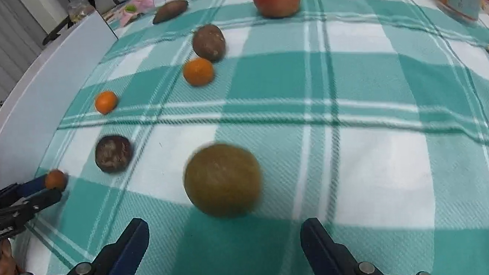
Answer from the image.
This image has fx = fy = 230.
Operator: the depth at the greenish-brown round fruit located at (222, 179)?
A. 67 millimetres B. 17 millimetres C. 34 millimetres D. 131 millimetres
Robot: D
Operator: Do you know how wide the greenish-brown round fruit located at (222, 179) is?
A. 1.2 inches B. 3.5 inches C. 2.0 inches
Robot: C
